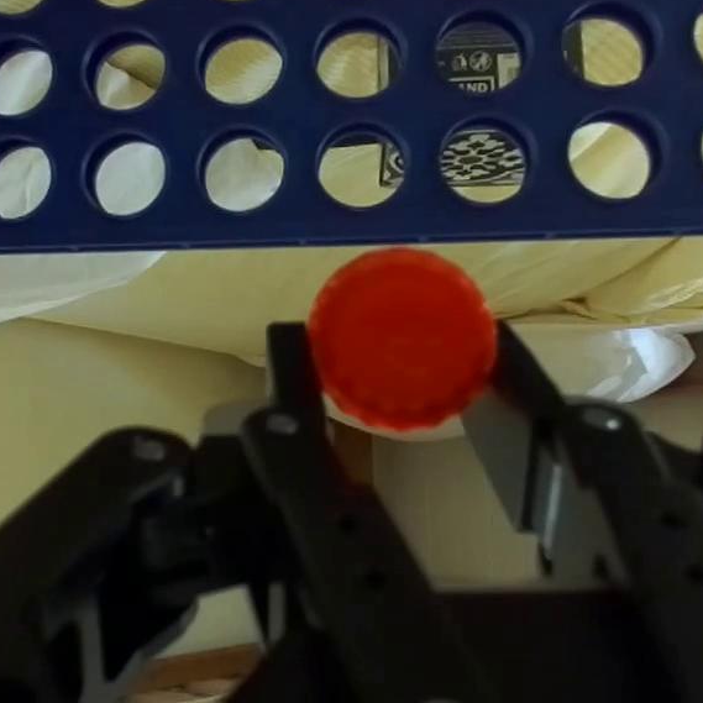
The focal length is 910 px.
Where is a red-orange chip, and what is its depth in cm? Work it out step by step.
Location: (399, 318)
Edge pixels: (314, 356), (494, 320)
Apparent span = √((494 − 314)² + (356 − 320)²) = 184 px
True span ≈ 3.1 cm
Depth = focal length × true span ÷ apparent span = 910 × 3.1 ÷ 184 = 15.3 cm
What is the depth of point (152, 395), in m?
1.822
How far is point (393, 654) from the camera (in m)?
0.076
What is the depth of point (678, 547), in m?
0.092
